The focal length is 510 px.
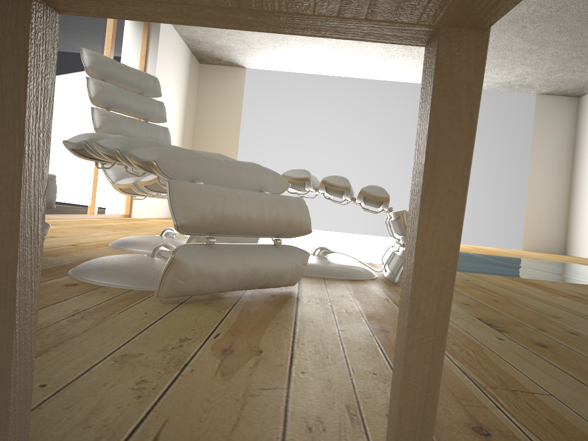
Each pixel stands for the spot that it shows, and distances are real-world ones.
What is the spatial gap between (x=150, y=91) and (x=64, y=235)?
3.08ft

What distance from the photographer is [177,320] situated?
1076 mm

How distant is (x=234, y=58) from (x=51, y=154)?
411 centimetres

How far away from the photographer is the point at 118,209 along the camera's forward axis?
5.61 metres

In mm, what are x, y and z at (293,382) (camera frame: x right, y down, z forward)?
(-1, 262, 753)

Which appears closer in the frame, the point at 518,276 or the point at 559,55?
the point at 518,276

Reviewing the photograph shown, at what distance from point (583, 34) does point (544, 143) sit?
107 inches

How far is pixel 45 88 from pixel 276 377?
0.54 meters

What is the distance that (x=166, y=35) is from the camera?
625 centimetres

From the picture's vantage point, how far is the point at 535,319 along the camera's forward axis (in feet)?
5.02

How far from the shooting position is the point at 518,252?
6.94 metres

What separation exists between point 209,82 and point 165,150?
279 inches

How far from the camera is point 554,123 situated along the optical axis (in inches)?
312

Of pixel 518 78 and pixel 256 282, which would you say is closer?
pixel 256 282

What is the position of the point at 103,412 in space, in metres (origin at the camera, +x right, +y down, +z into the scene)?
(-0.22, 0.24, 0.59)

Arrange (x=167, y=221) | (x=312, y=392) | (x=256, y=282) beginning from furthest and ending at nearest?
1. (x=167, y=221)
2. (x=256, y=282)
3. (x=312, y=392)

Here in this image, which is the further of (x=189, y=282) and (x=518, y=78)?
(x=518, y=78)

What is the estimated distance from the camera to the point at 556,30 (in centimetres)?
542

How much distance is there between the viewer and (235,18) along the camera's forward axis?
37cm

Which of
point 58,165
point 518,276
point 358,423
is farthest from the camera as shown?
point 58,165

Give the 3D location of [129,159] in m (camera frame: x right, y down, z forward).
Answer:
(-0.43, -0.12, 1.34)

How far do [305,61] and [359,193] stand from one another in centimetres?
578

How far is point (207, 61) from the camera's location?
793cm
